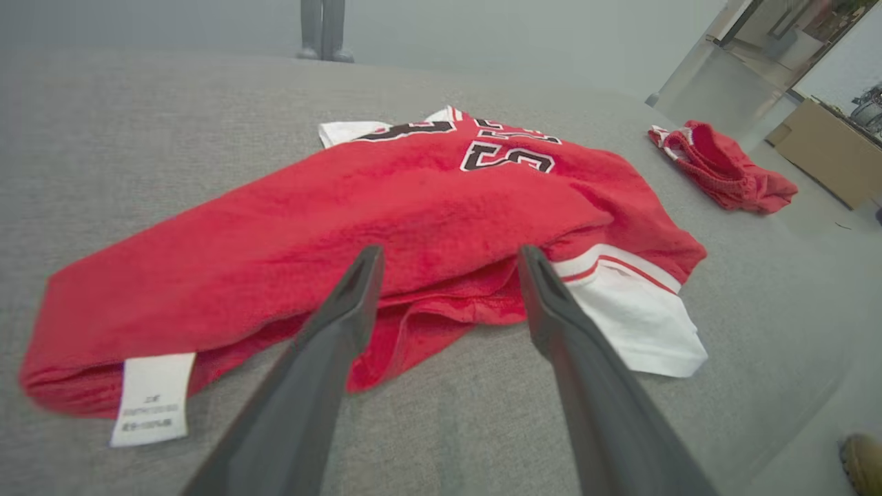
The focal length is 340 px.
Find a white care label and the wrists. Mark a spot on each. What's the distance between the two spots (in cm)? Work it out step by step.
White care label: pixel (152, 395), depth ≈ 12.1 cm
Wrists: pixel (720, 165), depth ≈ 39.0 cm
Gap across the image ≈ 46.4 cm
Depth gap = 39.0 - 12.1 = 26.9 cm
Distance = sqrt(gap across the image^2 + depth gap^2) = sqrt(46.4^2 + 26.9^2) = 53.6 cm
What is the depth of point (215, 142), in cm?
23.2
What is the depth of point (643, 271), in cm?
25.2
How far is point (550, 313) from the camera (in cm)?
7.9
